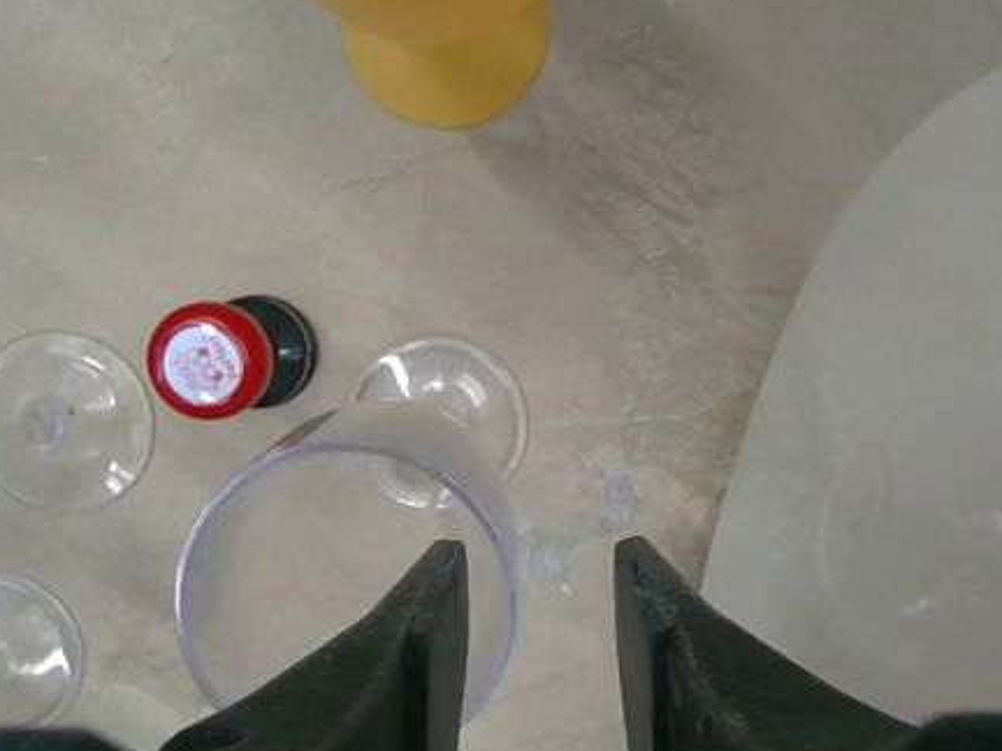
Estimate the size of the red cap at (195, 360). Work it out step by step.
True span ≈ 3.7 cm
Endpoints: (147, 360), (274, 360)
Span in pixels = 274 - 147 = 127 px
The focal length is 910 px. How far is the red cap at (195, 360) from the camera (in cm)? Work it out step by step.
Distance = focal length · true span / span in pixels = 910 · 3.7 / 127 = 26.5 cm
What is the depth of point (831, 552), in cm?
23.1
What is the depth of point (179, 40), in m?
0.323
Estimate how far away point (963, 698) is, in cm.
15.6
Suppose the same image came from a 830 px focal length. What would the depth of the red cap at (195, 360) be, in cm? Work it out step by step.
Distance = focal length · true span / span in pixels = 830 · 3.7 / 127 = 24.2 cm
